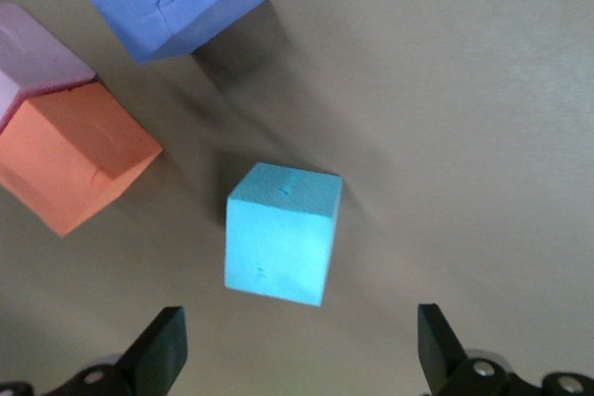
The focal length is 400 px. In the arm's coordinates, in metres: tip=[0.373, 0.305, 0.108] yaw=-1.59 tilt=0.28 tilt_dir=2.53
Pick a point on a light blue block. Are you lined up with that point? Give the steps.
Light blue block: pixel (281, 209)
Where the gripper would land: (322, 245)
Offset right in the image ≈ -0.020 m
Offset up in the image ≈ 0.021 m
Image right, in the arm's axes = (cos(yaw), sin(yaw)) = (cos(-1.59), sin(-1.59)) = (-0.019, -1.000)
Image up, in the arm's axes = (-sin(yaw), cos(yaw)) = (1.000, -0.019)
Move = offset right · image right + offset up · image up = -0.020 · (-0.019, -1.000) + 0.021 · (1.000, -0.019) = (0.021, 0.020) m
New position = tip + move = (0.373, 0.305) + (0.021, 0.020) = (0.394, 0.325) m
Distance to move = √(0.021² + 0.020²) = 0.029 m
Lined up (within 0.02 m)? 0.029 ≥ 0.02, so no
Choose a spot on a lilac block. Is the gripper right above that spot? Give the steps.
Lilac block: pixel (37, 64)
Where the gripper would land: (322, 245)
Offset right in the image ≈ -0.172 m
Offset up in the image ≈ 0.094 m
Image right, in the arm's axes = (cos(yaw), sin(yaw)) = (cos(-1.59), sin(-1.59)) = (-0.019, -1.000)
Image up, in the arm's axes = (-sin(yaw), cos(yaw)) = (1.000, -0.019)
Move = offset right · image right + offset up · image up = -0.172 · (-0.019, -1.000) + 0.094 · (1.000, -0.019) = (0.097, 0.170) m
New position = tip + move = (0.373, 0.305) + (0.097, 0.170) = (0.470, 0.475) m
Distance to move = √(0.097² + 0.170²) = 0.196 m
Lined up (within 0.02 m)? 0.196 ≥ 0.02, so no
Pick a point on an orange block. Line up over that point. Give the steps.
Orange block: pixel (73, 150)
Where the gripper would land: (322, 245)
Offset right in the image ≈ -0.139 m
Offset up in the image ≈ 0.049 m
Image right, in the arm's axes = (cos(yaw), sin(yaw)) = (cos(-1.59), sin(-1.59)) = (-0.019, -1.000)
Image up, in the arm's axes = (-sin(yaw), cos(yaw)) = (1.000, -0.019)
Move = offset right · image right + offset up · image up = -0.139 · (-0.019, -1.000) + 0.049 · (1.000, -0.019) = (0.052, 0.138) m
New position = tip + move = (0.373, 0.305) + (0.052, 0.138) = (0.425, 0.443) m
Distance to move = √(0.052² + 0.138²) = 0.147 m
Lined up before moving (within 0.02 m)? 0.147 ≥ 0.02, so no
